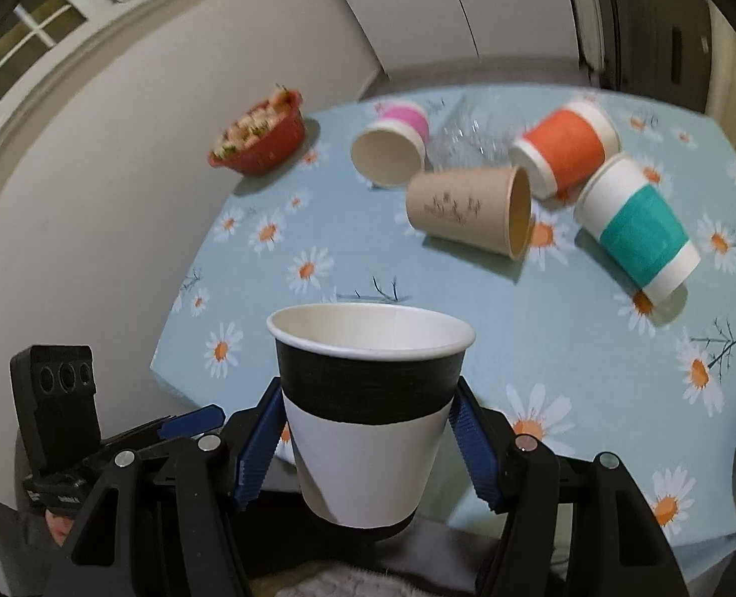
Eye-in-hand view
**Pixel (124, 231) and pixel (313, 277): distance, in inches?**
21.3 inches

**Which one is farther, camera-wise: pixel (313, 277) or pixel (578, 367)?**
pixel (313, 277)

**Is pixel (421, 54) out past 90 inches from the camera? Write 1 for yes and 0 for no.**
0

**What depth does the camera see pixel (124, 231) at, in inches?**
20.0 inches

